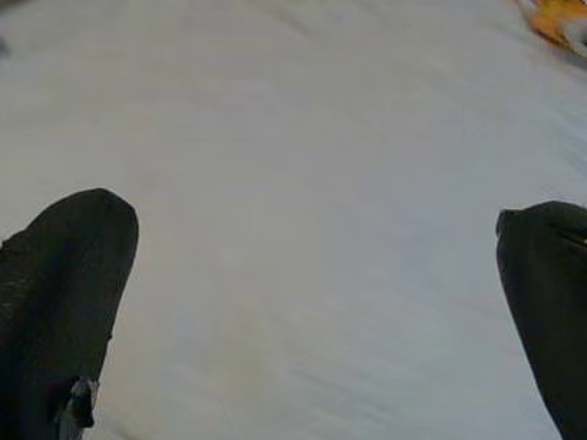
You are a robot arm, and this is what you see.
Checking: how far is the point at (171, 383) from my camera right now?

Around 333 mm

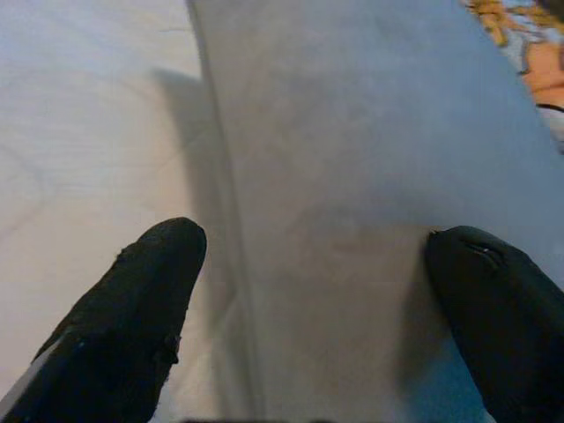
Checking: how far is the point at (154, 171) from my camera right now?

Around 258 mm

